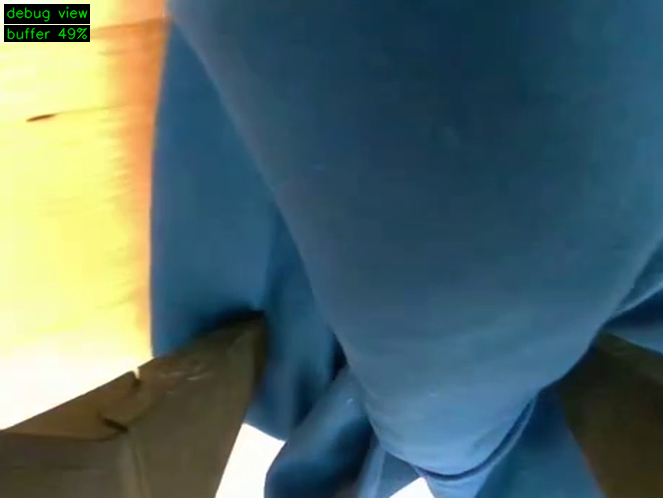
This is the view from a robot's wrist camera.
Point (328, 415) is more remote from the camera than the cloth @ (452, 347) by 23 millimetres.
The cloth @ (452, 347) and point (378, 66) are 46 millimetres apart.
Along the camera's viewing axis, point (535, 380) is 84 millimetres out.
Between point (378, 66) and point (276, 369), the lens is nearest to point (378, 66).
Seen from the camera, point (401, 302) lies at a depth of 75 millimetres.
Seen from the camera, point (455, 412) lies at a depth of 86 millimetres.
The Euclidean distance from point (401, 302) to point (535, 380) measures 32 millimetres.
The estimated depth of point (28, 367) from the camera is 83 millimetres.
